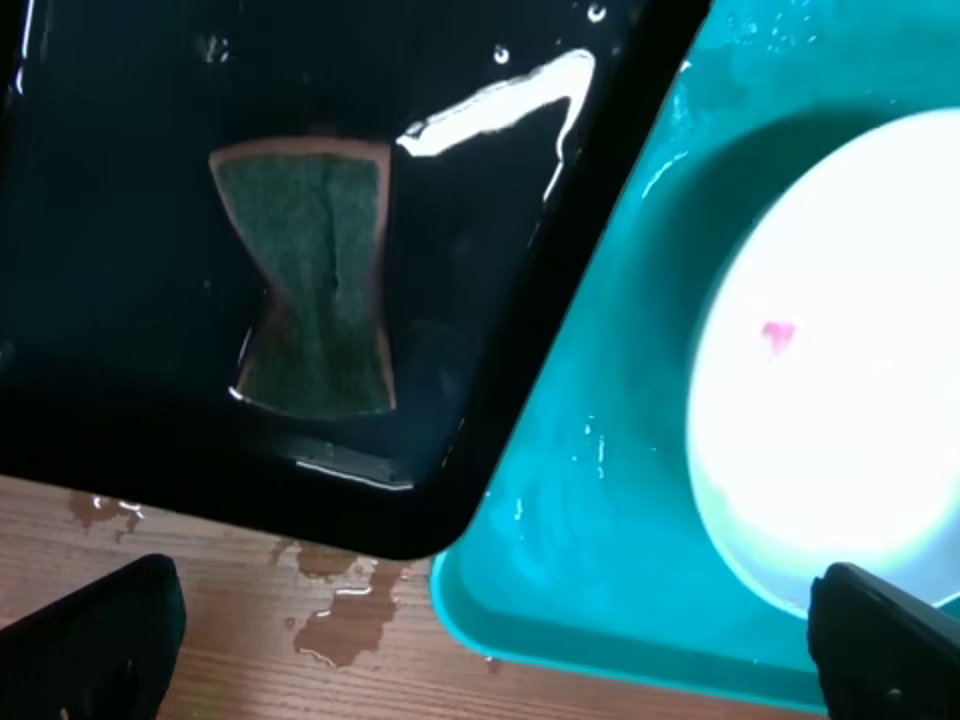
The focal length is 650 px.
With 12 o'clock as straight ahead, which is closer to the direction of the green sponge for a viewer at the camera looking where it looks: 3 o'clock or 9 o'clock?
a. 9 o'clock
b. 3 o'clock
a. 9 o'clock
Should the camera swing right or left to bring the green sponge toward the centre of the view?
a. right
b. left
b. left
